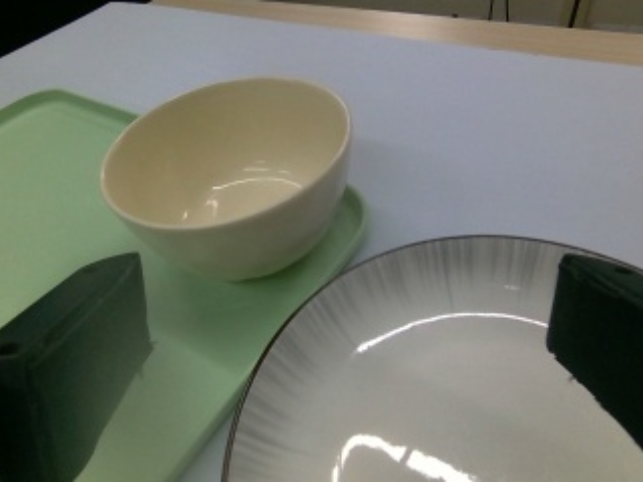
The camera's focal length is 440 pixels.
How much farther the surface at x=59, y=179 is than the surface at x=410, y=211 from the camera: 2.4 in.
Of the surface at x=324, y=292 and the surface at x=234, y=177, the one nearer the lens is the surface at x=324, y=292.
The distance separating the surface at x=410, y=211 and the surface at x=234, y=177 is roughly 4.4 in.
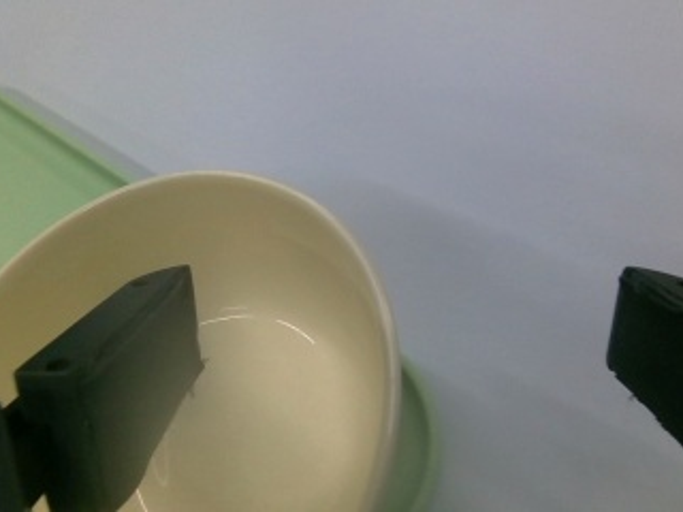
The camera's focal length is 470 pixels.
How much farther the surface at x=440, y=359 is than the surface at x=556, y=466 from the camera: 0.9 in.
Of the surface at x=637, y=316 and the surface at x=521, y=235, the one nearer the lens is the surface at x=637, y=316.
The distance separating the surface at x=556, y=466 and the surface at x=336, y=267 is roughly 3.4 in.
